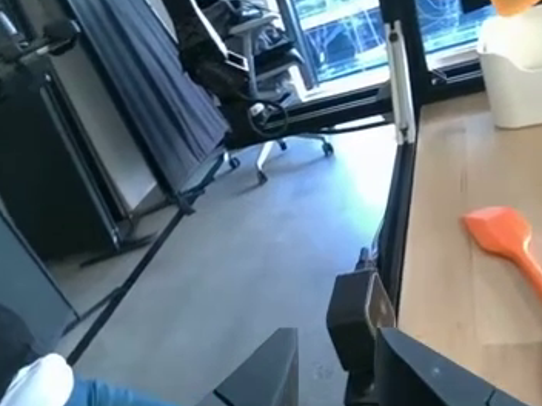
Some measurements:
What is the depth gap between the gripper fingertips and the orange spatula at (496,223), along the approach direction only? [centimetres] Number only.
26.8
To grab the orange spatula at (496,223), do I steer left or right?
right
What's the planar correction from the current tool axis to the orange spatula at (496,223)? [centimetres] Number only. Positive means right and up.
[14.2, -5.1]
